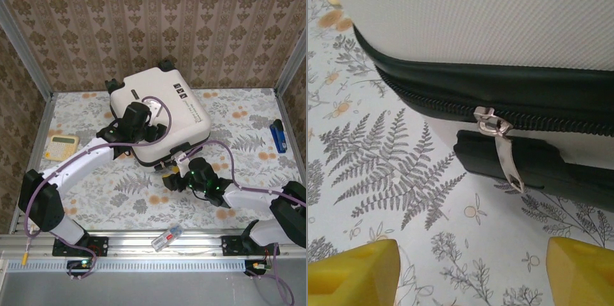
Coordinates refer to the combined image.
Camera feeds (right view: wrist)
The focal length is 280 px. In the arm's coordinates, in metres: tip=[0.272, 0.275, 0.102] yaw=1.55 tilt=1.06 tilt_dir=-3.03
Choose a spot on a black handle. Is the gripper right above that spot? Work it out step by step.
Black handle: pixel (568, 178)
Where the gripper would land: (507, 287)
Offset right in the image ≈ 0.037 m
Offset up in the image ≈ 0.029 m
Image right, in the arm's axes = (cos(yaw), sin(yaw)) = (cos(1.55), sin(1.55)) = (0.021, 1.000)
Image up, in the arm's axes = (-sin(yaw), cos(yaw)) = (-1.000, 0.021)
Move = offset right * image right + offset up * image up = 0.037 * (0.021, 1.000) + 0.029 * (-1.000, 0.021) = (-0.028, 0.038) m
Target = tip + move = (0.272, 0.275) + (-0.028, 0.038) = (0.244, 0.313) m
Distance to move = sqrt((-0.028)^2 + 0.038^2) = 0.047 m
Lined up (within 0.02 m)? 0.047 >= 0.02, so no
